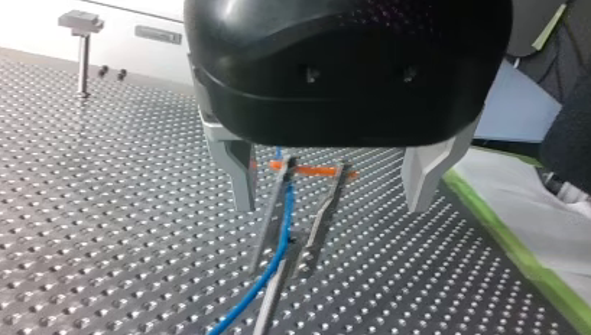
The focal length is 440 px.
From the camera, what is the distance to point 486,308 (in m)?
0.41

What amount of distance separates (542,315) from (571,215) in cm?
35.5

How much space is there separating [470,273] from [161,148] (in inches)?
15.08

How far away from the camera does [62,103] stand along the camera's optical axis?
58.9 cm

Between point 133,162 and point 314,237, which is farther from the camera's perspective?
point 133,162

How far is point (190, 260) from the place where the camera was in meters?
0.36

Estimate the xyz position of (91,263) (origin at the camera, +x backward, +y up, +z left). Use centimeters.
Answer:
(-33.4, -7.3, 15.5)

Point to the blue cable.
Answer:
[275,262]

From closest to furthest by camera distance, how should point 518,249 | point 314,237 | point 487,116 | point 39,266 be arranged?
point 314,237, point 39,266, point 518,249, point 487,116

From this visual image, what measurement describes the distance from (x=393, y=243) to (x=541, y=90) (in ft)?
3.17

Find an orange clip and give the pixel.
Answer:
(312, 169)

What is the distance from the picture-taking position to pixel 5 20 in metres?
1.08

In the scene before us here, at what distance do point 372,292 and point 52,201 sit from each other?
0.968 feet

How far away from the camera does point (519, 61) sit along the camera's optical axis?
1.32 meters

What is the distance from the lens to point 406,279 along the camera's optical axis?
0.42 m

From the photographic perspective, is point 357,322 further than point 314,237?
Yes

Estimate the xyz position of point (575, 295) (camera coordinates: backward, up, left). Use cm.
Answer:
(-47.7, -14.0, -30.8)

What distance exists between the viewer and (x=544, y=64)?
1.24 m

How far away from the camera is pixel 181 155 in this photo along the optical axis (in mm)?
538
